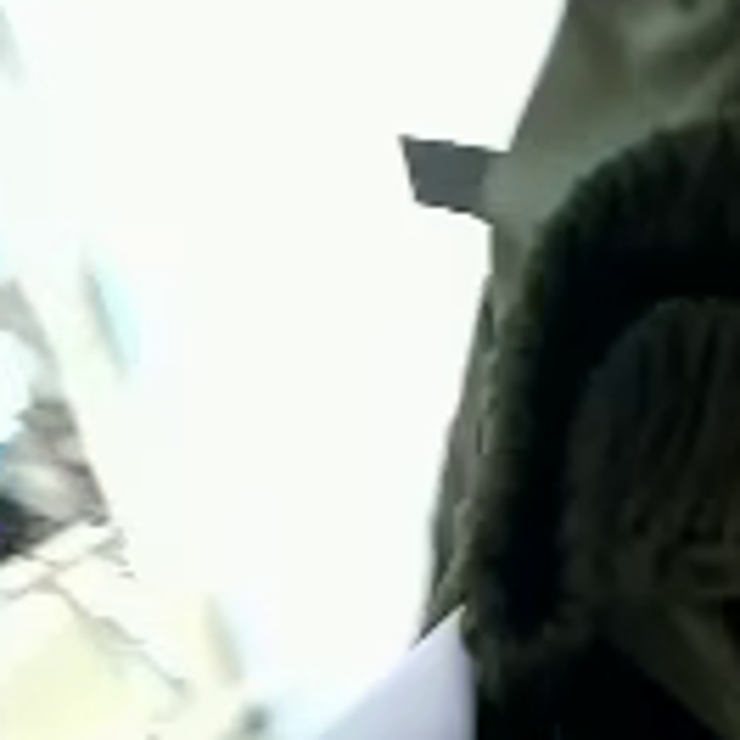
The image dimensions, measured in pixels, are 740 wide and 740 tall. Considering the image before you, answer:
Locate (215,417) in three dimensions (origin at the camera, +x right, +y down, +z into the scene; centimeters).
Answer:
(-7.5, 2.3, 62.5)

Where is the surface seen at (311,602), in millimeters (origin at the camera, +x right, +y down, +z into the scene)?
(-29, 115, 630)

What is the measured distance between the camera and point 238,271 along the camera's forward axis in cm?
54.1

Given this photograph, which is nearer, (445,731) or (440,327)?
(445,731)

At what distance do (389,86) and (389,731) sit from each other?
31.5cm

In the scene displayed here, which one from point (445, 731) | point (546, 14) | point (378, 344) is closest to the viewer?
point (445, 731)

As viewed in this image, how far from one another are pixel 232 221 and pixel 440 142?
5.87 inches

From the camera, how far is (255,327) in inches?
21.69

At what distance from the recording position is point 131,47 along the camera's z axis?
54.0cm

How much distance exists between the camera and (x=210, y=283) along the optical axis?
1.865 ft

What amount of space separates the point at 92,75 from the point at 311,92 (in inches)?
6.77

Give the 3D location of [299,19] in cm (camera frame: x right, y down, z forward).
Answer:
(-2.3, -11.5, 43.5)

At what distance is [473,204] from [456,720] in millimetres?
292

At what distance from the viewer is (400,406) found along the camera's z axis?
48.1cm

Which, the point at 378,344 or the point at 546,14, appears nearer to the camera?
the point at 546,14

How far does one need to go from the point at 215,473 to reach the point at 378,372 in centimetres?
19.7

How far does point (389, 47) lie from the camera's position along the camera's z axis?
0.40m

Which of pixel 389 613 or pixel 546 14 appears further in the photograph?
pixel 389 613

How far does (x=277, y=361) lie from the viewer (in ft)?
1.80

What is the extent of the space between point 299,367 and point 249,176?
81 mm

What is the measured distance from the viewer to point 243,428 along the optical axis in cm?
60.4

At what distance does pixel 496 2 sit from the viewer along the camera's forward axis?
1.174 feet

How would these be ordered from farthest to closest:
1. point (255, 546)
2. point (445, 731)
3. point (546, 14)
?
1. point (255, 546)
2. point (546, 14)
3. point (445, 731)
